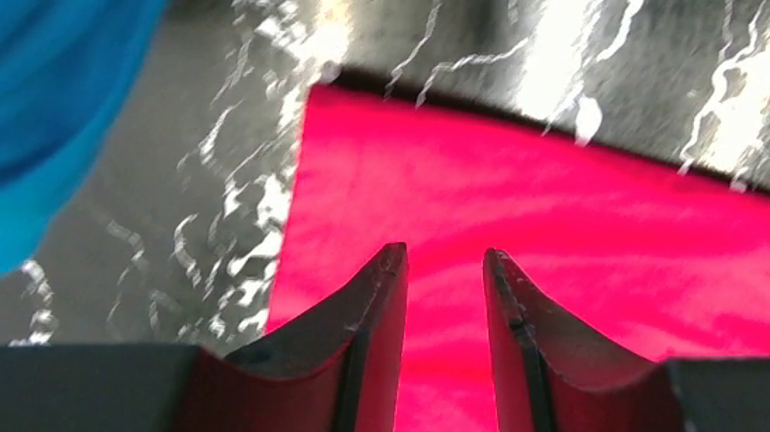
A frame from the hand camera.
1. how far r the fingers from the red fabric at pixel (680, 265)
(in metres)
about 0.134 m
